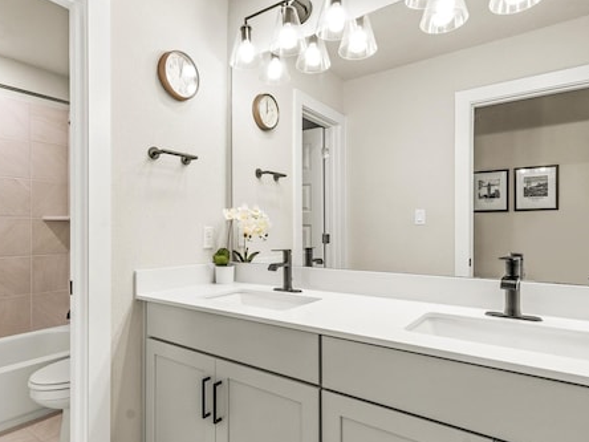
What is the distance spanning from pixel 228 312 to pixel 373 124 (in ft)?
3.23

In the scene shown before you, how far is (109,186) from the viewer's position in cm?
153

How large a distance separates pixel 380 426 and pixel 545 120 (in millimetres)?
1104

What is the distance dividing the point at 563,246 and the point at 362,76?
0.98 meters

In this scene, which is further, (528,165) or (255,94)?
(255,94)

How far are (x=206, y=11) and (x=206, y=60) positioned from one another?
26cm

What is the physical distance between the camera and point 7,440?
2000 mm

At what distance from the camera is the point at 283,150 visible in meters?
2.00

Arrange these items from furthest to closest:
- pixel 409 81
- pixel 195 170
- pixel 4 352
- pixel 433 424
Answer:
pixel 4 352
pixel 195 170
pixel 409 81
pixel 433 424

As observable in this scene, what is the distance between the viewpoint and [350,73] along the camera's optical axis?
1.76 m

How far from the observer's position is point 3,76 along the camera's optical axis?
263 centimetres

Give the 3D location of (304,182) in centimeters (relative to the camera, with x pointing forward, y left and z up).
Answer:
(191, -4, 18)

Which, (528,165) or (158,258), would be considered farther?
(158,258)

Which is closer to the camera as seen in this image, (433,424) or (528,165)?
(433,424)

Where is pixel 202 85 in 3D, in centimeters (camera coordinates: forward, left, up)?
(201, 48, 70)

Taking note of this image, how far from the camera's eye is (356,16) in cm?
174

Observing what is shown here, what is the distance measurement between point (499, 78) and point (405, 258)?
715mm

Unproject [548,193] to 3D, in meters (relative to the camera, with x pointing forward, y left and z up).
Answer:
(1.36, -0.82, 0.09)

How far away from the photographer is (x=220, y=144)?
2.11m

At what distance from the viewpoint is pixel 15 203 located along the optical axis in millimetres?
2662

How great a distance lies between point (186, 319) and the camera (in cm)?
146

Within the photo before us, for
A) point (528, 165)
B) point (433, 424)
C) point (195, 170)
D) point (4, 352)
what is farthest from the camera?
point (4, 352)

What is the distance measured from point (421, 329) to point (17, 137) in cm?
297
